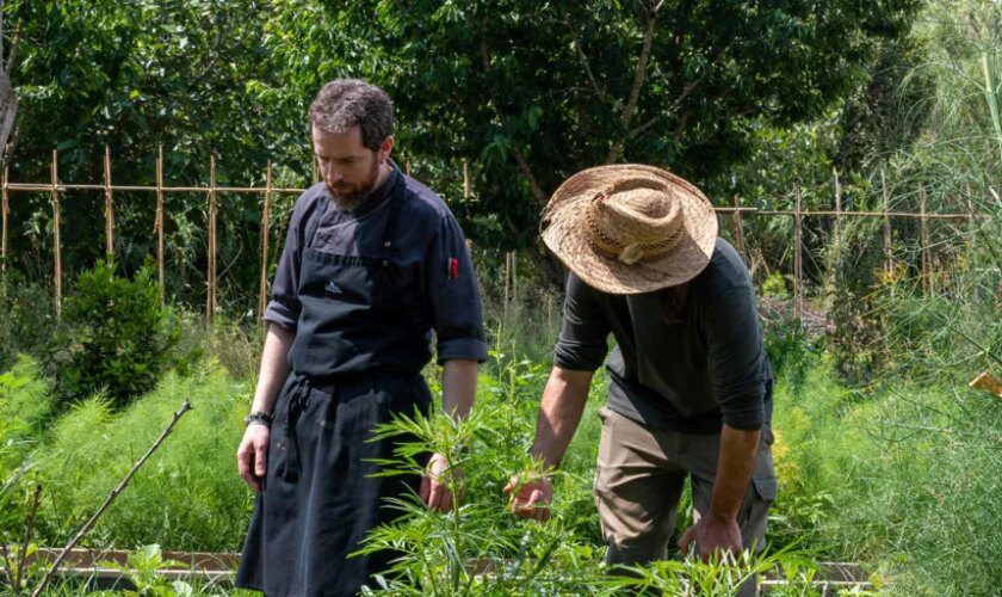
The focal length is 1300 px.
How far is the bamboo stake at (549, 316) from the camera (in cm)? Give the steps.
Edges: (550, 292), (550, 335)
Physical size ≈ 30.1 cm
Size in the image = 335 − 292 = 43 px
Distance from the camera = focal length × physical size / size in the image = 1300 × 30.1 / 43 = 910.0 cm
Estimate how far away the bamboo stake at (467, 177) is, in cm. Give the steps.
Edges: (466, 160), (468, 199)
Physical size ≈ 30.7 cm
Size in the image = √((468 − 466)² + (199 − 160)²) = 39 px
Distance from the camera = focal length × physical size / size in the image = 1300 × 30.7 / 39 = 1023.3 cm
